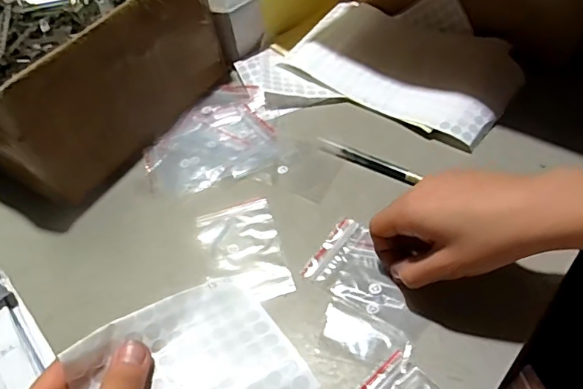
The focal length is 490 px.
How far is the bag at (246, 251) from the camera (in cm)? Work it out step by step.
Edge pixels: (231, 206), (263, 303)
True size: about 8.9 cm
Apparent size = sqrt((263 - 231)^2 + (303 - 206)^2) = 102 px
Depth = focal length * true size / apparent size = 490 * 8.9 / 102 = 42.8 cm
